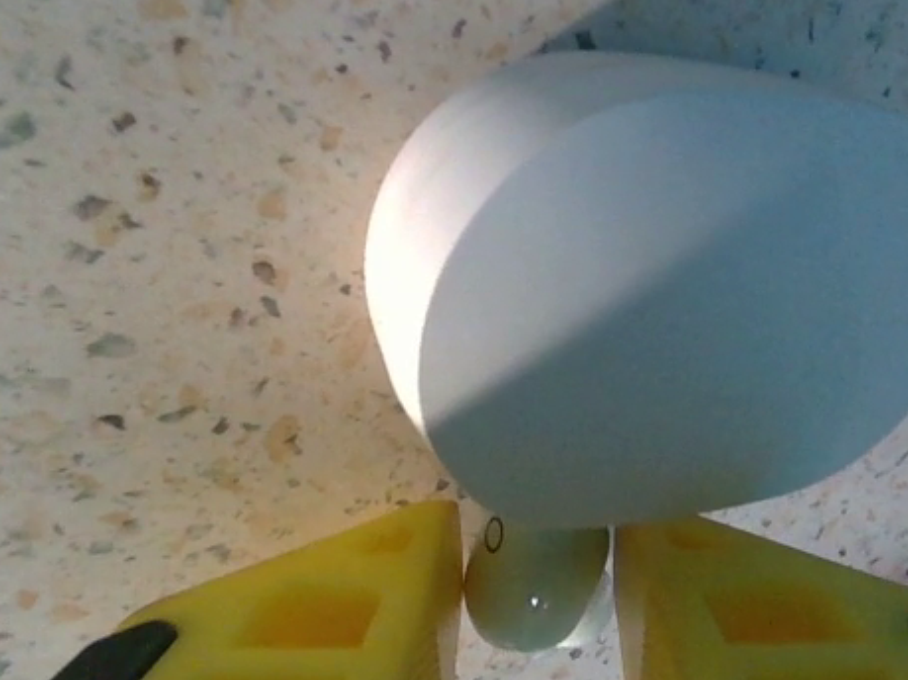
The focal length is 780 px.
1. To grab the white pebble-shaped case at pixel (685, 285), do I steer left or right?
right
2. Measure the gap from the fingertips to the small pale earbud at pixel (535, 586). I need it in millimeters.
approximately 8 mm
